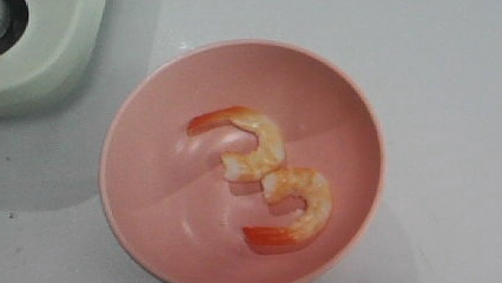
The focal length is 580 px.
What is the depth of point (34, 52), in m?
0.297
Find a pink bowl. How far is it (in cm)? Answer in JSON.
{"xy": [176, 215], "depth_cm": 31.0}
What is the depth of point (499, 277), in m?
0.310
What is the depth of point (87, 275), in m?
0.314
